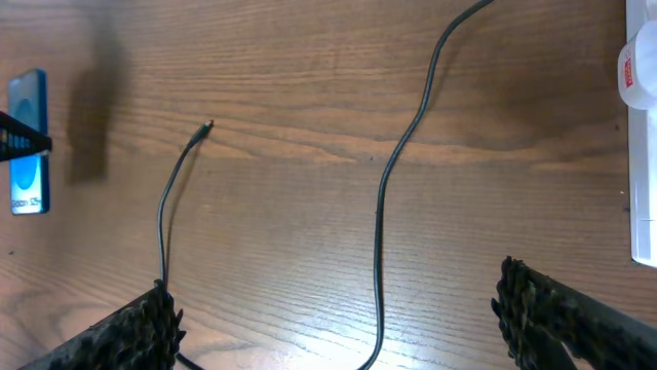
With only the camera's flash as light, would the phone near (27, 183) receive less flash light than the white socket near (644, 206)? Yes
Is `depth(the phone near (27, 183)) - depth(the white socket near (644, 206))` positive or negative? Positive
To carry something from the white socket near (644, 206) over to the phone near (27, 183), which direction in the camera image does the arm travel, left or right? Left
In a left-to-right mirrored copy of this picture, which half holds the white socket near (644, 206): left or right? Left
